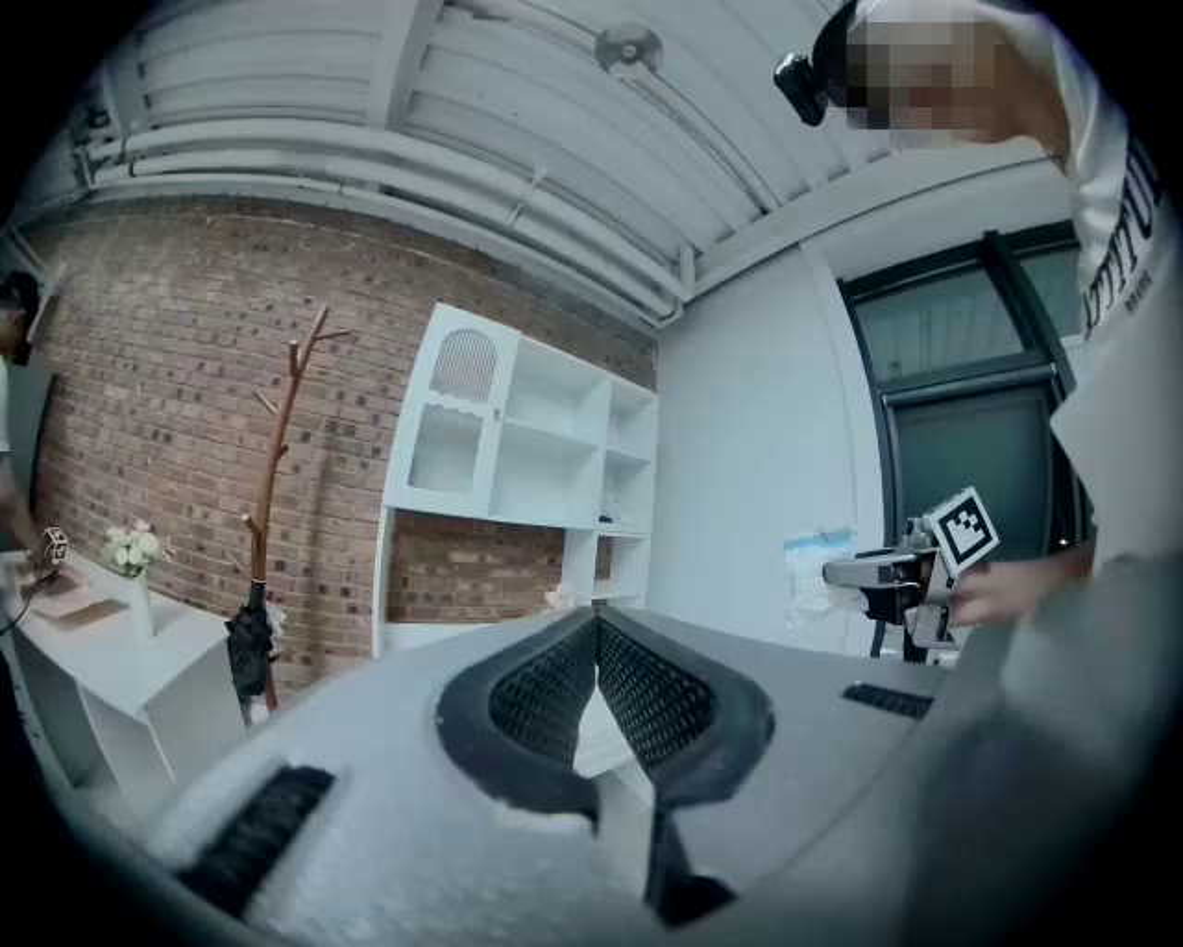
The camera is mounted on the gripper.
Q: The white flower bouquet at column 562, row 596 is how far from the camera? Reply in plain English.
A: The estimated depth of the white flower bouquet at column 562, row 596 from the camera is 93.1 cm.
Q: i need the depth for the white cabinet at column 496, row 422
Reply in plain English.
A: The distance between the lens and the white cabinet at column 496, row 422 is 84.1 cm.
